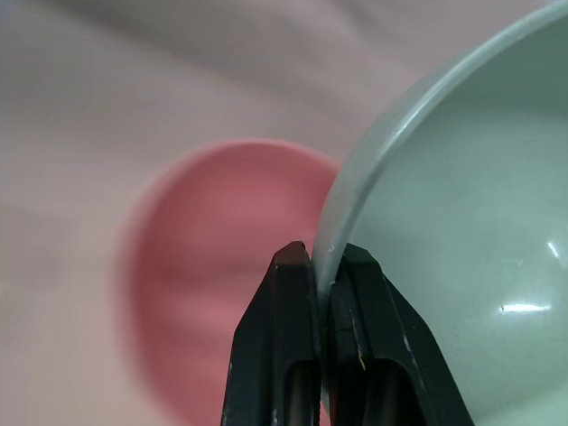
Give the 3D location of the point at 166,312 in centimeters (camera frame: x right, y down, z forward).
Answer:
(-5.6, 4.8, 16.8)

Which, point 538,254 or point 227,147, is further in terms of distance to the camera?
point 227,147

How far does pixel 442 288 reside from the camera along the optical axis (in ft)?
0.400

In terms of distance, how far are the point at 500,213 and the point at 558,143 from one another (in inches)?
1.07

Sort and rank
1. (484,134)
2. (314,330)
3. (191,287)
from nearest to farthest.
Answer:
(314,330)
(484,134)
(191,287)

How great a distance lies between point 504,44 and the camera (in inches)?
2.42

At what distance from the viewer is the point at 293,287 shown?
0.224 ft

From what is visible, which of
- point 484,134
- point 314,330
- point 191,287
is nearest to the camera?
point 314,330

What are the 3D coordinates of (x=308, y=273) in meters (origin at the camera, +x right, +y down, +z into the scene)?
(0.005, 0.012, 0.071)

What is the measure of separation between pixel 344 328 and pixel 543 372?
11.6 centimetres

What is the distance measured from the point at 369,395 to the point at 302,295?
0.067 feet

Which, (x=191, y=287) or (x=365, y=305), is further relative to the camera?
(x=191, y=287)

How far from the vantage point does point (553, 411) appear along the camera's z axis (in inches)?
5.17

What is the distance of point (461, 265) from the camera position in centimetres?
12.2

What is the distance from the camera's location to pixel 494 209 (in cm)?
11.8

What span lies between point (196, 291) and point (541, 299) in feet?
0.489

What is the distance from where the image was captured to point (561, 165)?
0.115 metres

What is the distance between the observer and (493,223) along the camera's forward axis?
0.393ft

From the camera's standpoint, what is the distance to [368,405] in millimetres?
62

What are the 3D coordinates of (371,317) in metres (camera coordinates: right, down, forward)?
(0.016, 0.019, 0.064)

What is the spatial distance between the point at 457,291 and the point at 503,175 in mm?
42

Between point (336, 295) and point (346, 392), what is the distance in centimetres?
1.7

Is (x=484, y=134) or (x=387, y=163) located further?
(x=484, y=134)
